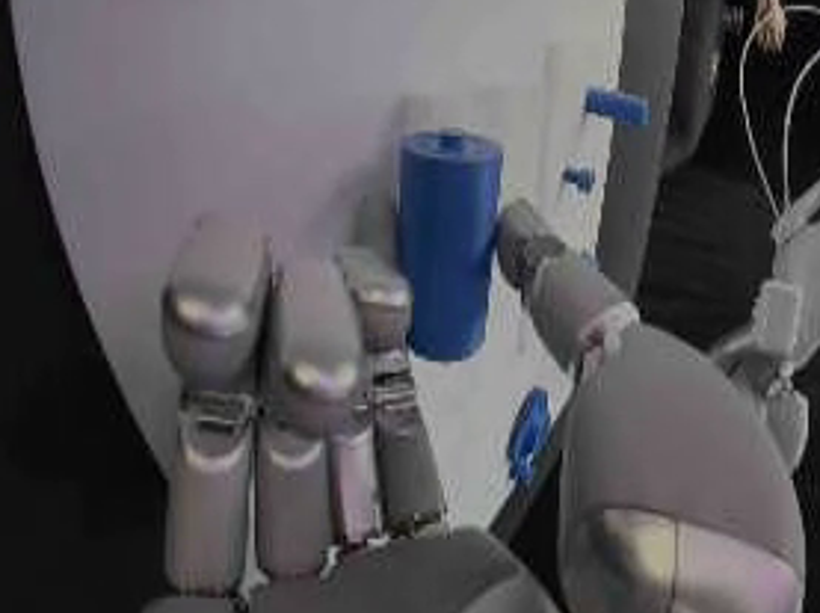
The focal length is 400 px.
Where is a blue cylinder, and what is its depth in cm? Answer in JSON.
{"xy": [448, 182], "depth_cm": 12.6}
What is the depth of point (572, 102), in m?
0.24
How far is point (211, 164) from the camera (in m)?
0.09
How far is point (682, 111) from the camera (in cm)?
125.4
